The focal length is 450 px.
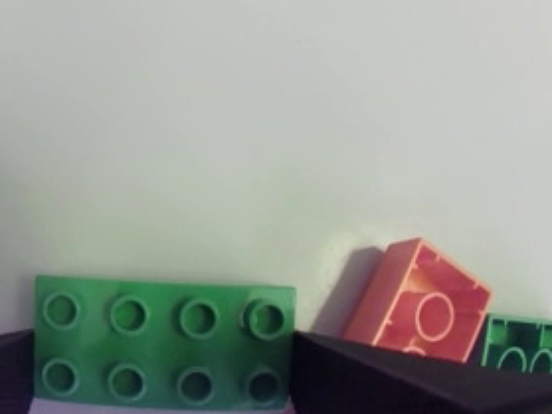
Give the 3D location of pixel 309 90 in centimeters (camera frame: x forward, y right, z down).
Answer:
(14.1, 1.2, -3.7)

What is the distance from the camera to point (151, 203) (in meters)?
0.124

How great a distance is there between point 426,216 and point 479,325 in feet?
0.134

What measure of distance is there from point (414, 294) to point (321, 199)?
4.0 centimetres

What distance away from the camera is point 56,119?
120 mm

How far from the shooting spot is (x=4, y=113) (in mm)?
117

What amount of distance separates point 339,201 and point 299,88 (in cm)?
3.7

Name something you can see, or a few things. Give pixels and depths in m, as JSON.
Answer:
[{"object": "table", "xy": [206, 90], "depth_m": 0.133}]

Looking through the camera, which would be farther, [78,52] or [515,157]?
[515,157]

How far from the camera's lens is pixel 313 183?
0.136m

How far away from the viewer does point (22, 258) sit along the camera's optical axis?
11.2 cm

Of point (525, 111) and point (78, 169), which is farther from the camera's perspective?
point (525, 111)

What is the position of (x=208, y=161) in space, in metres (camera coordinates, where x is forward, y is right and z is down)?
(0.130, -0.019, -0.013)

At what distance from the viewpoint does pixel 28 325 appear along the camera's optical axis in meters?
0.110

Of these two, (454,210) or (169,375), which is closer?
(169,375)

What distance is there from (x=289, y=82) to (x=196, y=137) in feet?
0.116

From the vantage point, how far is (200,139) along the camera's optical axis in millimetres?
130

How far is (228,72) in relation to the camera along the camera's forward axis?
0.136m
